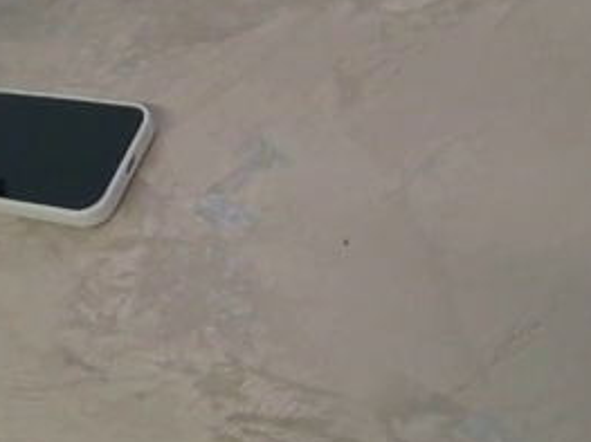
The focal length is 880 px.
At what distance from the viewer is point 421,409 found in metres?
0.340

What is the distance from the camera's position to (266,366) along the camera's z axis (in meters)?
0.362

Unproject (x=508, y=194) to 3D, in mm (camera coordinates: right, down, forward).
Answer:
(93, -12, 394)

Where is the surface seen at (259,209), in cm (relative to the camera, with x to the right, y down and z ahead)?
(-1.7, -0.5, 41.3)

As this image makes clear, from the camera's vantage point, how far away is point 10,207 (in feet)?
1.422

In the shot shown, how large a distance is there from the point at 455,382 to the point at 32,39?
1.098 feet

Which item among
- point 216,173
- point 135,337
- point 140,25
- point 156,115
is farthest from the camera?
point 140,25

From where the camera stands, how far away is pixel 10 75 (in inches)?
19.98

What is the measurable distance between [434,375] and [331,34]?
0.210 metres

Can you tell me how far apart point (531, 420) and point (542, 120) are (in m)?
0.150

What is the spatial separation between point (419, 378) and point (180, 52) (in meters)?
0.240

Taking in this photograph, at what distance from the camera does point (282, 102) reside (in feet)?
1.488

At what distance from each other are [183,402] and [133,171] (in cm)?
13.1

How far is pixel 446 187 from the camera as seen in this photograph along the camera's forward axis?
1.318ft

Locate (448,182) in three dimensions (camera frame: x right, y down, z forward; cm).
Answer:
(6.8, -1.7, 40.3)

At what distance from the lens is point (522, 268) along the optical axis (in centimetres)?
37.0

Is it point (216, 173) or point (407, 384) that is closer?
point (407, 384)

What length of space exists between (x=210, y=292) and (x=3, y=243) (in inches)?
4.57

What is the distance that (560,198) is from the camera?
1.271 ft

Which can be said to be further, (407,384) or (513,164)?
(513,164)

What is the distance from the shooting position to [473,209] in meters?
0.392

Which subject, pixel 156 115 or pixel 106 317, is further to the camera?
pixel 156 115

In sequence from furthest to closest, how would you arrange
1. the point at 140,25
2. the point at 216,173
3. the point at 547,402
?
the point at 140,25 > the point at 216,173 > the point at 547,402
